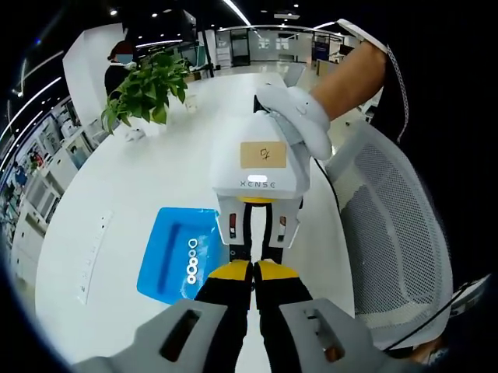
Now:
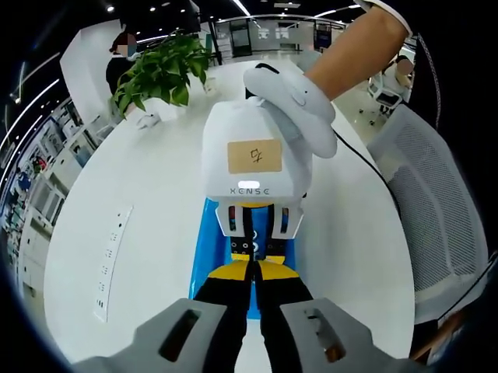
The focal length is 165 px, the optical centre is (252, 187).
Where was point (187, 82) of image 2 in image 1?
[165, 103]
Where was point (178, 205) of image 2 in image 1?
[145, 214]
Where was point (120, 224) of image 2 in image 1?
[103, 226]
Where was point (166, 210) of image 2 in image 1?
[136, 218]
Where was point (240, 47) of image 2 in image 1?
[238, 57]
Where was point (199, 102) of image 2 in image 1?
[180, 119]
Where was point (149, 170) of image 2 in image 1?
[129, 182]
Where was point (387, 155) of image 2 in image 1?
[345, 175]
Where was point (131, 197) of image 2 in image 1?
[113, 204]
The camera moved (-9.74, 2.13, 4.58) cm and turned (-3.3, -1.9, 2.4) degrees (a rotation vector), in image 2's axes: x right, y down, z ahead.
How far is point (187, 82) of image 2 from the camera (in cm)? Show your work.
Same point in image 1: (165, 103)
Lens distortion: too large to triangulate
Estimated depth ≈ 43.2 cm
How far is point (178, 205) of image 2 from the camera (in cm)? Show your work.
Same point in image 1: (145, 214)
Lens distortion: too large to triangulate
Estimated depth ≈ 29.7 cm
